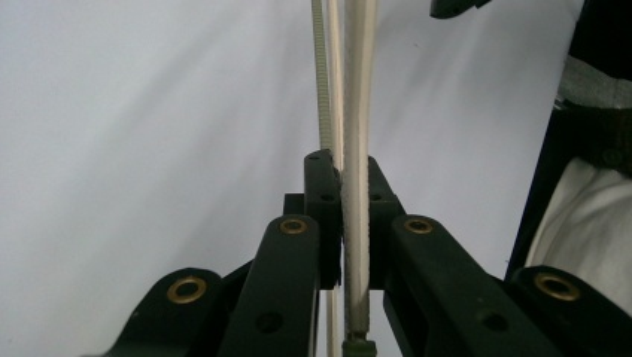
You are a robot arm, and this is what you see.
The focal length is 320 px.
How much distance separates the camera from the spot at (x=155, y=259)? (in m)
Somewhere near 0.164 meters.
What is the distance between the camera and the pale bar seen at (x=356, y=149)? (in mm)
The pale bar seen at (x=356, y=149) sits about 70 millimeters away.
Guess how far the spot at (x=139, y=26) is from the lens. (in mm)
It's 206 millimeters away.
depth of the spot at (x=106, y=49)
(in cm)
It's 19.6 centimeters away.
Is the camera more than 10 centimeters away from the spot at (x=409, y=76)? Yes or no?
Yes
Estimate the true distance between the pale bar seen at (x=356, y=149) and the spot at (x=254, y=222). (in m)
Estimated: 0.122 meters.
